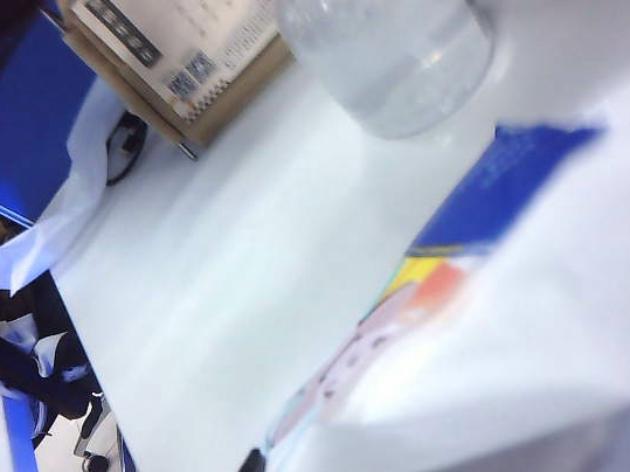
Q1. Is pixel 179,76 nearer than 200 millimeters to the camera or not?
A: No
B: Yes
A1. A

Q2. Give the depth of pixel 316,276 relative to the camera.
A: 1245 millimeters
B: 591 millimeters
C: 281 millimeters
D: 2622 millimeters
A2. C

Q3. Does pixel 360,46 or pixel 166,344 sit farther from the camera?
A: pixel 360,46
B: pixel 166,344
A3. B

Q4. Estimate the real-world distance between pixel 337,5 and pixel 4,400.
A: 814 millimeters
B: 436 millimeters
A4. B

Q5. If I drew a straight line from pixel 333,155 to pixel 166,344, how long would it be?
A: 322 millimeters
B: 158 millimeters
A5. B

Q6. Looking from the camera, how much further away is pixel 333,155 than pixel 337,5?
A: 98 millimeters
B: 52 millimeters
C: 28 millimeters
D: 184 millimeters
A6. A

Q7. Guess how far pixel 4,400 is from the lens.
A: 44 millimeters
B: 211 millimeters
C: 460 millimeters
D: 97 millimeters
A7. C

